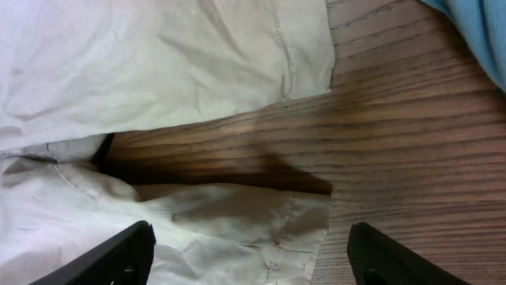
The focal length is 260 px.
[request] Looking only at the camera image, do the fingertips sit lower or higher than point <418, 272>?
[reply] Higher.
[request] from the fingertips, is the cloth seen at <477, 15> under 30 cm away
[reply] Yes.
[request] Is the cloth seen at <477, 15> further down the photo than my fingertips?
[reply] No.
